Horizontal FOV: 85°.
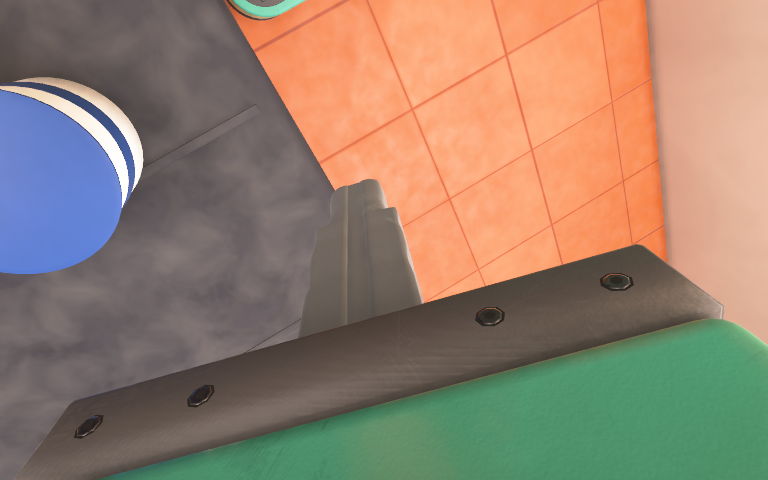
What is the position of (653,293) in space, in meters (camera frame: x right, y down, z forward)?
(0.040, 0.008, 0.063)

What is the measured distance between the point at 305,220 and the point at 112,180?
170 mm

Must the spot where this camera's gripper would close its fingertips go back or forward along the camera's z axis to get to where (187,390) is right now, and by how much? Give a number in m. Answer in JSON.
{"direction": "back", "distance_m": 0.111}

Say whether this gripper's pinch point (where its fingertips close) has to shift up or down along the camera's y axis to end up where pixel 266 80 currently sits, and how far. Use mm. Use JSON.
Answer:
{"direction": "up", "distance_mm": 113}

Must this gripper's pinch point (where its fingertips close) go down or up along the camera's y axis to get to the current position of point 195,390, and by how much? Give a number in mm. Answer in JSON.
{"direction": "down", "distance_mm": 40}

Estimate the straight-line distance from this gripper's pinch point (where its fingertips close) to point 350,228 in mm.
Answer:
46

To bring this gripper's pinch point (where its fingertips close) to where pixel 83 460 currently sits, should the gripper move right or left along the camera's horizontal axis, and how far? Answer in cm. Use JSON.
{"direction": "left", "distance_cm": 3.8}

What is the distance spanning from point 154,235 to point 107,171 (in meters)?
0.123

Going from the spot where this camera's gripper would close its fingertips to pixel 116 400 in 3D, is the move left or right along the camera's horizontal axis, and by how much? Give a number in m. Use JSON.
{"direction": "left", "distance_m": 0.039}

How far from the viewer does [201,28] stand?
0.303 meters

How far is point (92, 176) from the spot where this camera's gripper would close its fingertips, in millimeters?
168

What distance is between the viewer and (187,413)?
69mm

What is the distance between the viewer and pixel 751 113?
110.2 cm

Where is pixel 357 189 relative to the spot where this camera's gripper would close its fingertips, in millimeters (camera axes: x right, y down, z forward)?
(-1, -6, -14)

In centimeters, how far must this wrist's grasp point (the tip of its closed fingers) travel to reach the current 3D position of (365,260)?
6.9

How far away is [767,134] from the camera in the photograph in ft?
3.590

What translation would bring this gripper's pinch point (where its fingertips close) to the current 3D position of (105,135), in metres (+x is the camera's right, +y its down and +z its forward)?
(-0.161, -0.050, 0.073)

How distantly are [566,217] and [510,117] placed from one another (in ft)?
1.476

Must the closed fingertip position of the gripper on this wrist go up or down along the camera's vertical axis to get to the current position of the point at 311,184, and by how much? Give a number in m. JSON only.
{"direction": "up", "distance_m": 0.036}

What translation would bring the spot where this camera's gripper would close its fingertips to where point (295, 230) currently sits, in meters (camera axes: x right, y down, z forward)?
(-0.073, 0.005, 0.207)
